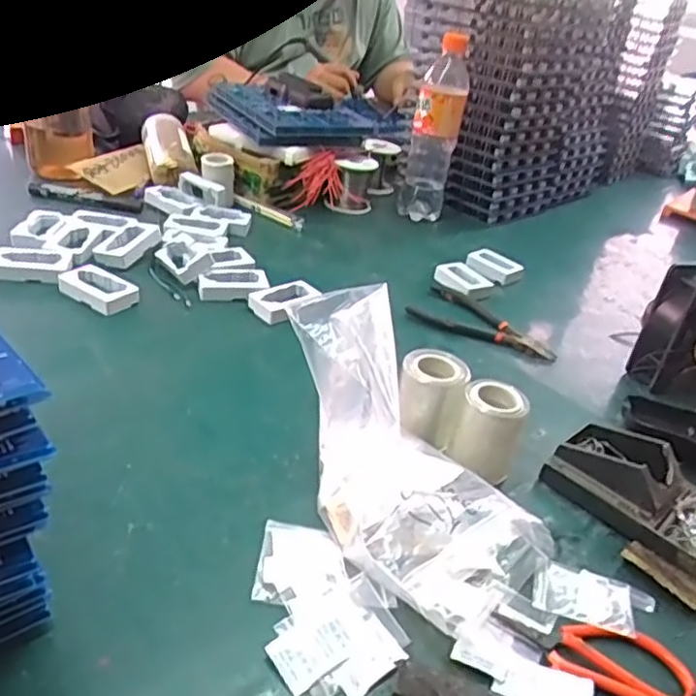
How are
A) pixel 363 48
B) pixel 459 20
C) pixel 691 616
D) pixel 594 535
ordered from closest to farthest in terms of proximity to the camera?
1. pixel 691 616
2. pixel 594 535
3. pixel 459 20
4. pixel 363 48

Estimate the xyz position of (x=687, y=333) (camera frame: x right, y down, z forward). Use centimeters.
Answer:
(31.6, -1.3, 63.1)

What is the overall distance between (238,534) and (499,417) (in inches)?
7.60

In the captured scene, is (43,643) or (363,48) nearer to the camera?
(43,643)

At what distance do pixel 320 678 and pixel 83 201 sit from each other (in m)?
0.649

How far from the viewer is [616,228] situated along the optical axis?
3.717 ft

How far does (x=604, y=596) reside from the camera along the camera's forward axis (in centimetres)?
42.3

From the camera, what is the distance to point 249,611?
1.256 feet

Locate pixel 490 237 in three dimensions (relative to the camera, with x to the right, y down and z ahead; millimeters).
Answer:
(193, -149, 917)

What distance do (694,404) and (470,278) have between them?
266mm

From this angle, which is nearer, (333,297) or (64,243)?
(333,297)

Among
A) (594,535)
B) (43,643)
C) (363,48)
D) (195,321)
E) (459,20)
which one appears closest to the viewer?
(43,643)

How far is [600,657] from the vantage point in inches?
15.19

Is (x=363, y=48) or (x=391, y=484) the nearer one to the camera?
(x=391, y=484)

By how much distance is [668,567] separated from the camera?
45.6 centimetres

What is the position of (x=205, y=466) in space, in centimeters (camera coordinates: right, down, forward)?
(-10.0, 8.4, 47.8)

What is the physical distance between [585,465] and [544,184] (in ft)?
2.189

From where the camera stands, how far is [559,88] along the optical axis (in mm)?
983

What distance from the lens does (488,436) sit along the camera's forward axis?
0.486 metres

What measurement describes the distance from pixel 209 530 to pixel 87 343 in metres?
0.238

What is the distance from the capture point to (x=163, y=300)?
660 mm

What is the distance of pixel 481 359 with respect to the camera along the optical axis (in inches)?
25.32

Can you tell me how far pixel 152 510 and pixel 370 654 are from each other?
0.545 ft
